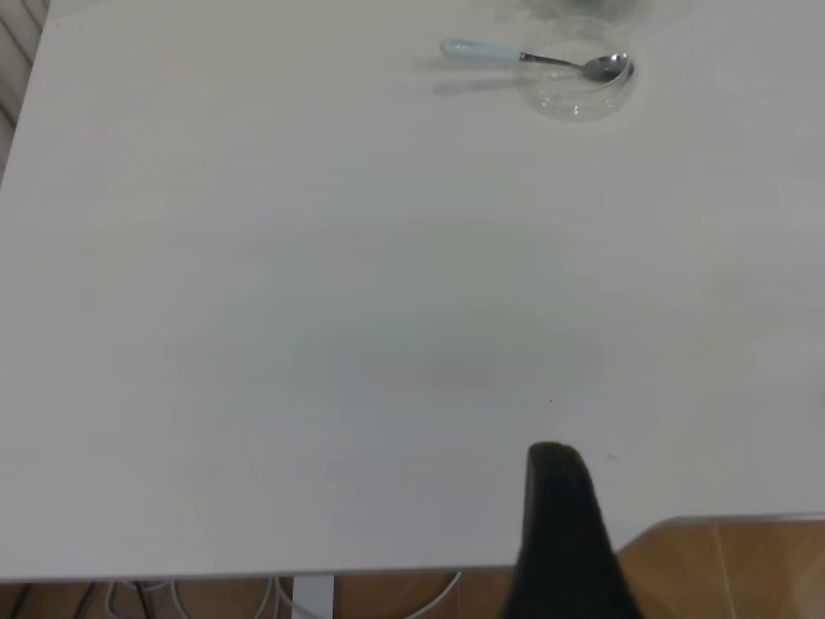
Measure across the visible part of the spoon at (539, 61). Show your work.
Physical size ≈ 13.6 cm
Opposite edges: (443, 53), (624, 69)
Apparent size = √((624 - 443)² + (69 - 53)²) = 182 px
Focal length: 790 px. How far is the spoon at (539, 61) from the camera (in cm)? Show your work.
Distance = focal length × physical size / apparent size = 790 × 13.6 / 182 = 59.0 cm
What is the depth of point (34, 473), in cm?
48.0
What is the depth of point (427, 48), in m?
0.613
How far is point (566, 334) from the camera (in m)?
0.507
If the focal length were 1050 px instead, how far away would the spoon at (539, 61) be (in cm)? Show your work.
Distance = focal length × physical size / apparent size = 1050 × 13.6 / 182 = 78.5 cm
